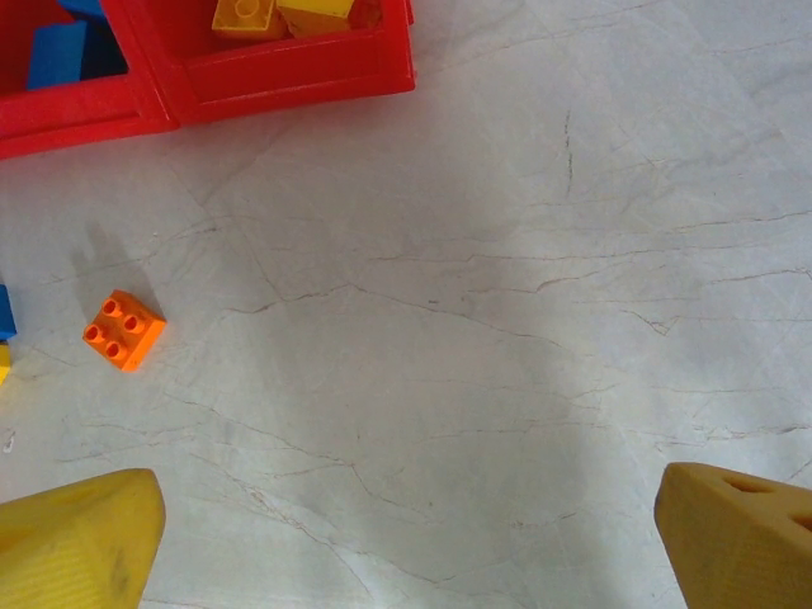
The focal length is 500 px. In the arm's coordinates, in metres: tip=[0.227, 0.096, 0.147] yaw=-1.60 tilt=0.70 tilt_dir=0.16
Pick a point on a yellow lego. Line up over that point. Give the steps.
Yellow lego: at (249, 22)
Spot straight below the gripper: (454, 449)
Offset right in the image: about -0.097 m
Offset up in the image: about 0.215 m
Image right, in the arm's axes = (cos(yaw), sin(yaw)) = (cos(-1.60), sin(-1.60)) = (-0.029, -1.000)
Image up, in the arm's axes = (-sin(yaw), cos(yaw)) = (1.000, -0.029)
Move = offset right * image right + offset up * image up = -0.097 * (-0.029, -1.000) + 0.215 * (1.000, -0.029) = (0.218, 0.091) m
New position = tip + move = (0.227, 0.096) + (0.218, 0.091) = (0.445, 0.187) m
Distance to move = sqrt(0.218^2 + 0.091^2) = 0.236 m
Lined up to begin with (within 0.02 m)? 0.236 >= 0.02, so no
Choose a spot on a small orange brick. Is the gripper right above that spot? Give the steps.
Small orange brick: at (124, 329)
Spot straight below the gripper: (454, 449)
Offset right in the image: about -0.163 m
Offset up in the image: about 0.058 m
Image right, in the arm's axes = (cos(yaw), sin(yaw)) = (cos(-1.60), sin(-1.60)) = (-0.029, -1.000)
Image up, in the arm's axes = (-sin(yaw), cos(yaw)) = (1.000, -0.029)
Move = offset right * image right + offset up * image up = -0.163 * (-0.029, -1.000) + 0.058 * (1.000, -0.029) = (0.063, 0.161) m
New position = tip + move = (0.227, 0.096) + (0.063, 0.161) = (0.290, 0.257) m
Distance to move = sqrt(0.063^2 + 0.161^2) = 0.173 m
Lined up (within 0.02 m)? 0.173 >= 0.02, so no
